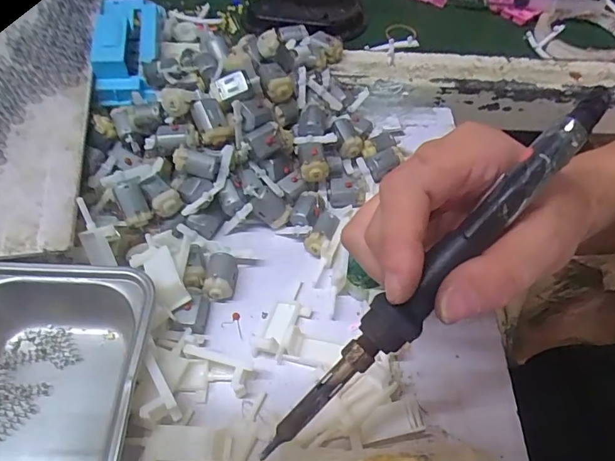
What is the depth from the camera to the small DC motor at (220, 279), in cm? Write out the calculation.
Edge pixels: (224, 252), (217, 301)
Physical size across the line of sight ≈ 3.2 cm
Size in the image = √((224 - 217)² + (301 - 252)²) = 49 px
Focal length ≈ 450 px
Distance from the camera = focal length · physical size / size in the image = 450 · 3.2 / 49 = 29.4 cm
